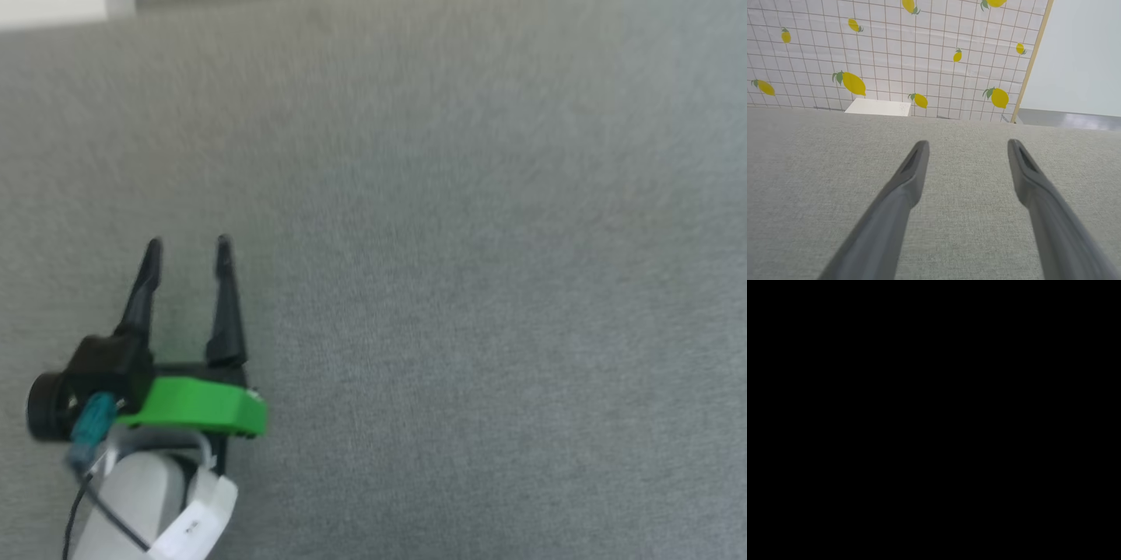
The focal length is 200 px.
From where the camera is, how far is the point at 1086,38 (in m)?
0.827

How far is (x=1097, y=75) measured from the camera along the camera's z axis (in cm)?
93.1

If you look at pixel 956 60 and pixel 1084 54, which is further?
pixel 1084 54

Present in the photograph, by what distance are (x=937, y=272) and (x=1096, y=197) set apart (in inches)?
7.69

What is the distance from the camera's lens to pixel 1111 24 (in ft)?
2.571

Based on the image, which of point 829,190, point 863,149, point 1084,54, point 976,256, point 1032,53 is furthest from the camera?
point 1084,54

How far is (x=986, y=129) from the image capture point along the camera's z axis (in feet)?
1.058

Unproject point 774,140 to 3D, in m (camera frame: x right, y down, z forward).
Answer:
(-0.196, 0.001, 0.265)

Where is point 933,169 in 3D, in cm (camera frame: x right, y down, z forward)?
(0.0, 3.4, 23.1)

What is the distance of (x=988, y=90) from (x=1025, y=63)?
0.179 m

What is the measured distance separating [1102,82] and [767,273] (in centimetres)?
138.1

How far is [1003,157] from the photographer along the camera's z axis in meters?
0.256

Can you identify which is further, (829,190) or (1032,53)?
(1032,53)

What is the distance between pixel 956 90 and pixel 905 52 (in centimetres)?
24.5

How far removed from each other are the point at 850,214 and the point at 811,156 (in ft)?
0.328

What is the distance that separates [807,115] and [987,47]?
640mm

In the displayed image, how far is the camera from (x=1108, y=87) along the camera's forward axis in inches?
38.21

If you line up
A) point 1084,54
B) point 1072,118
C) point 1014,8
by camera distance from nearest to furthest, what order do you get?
1. point 1014,8
2. point 1084,54
3. point 1072,118

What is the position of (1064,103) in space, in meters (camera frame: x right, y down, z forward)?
(0.750, -0.212, 1.040)

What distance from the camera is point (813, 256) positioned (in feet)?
0.508

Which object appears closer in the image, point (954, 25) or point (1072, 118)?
point (954, 25)

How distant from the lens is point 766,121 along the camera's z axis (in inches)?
12.18

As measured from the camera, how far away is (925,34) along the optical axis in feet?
2.296
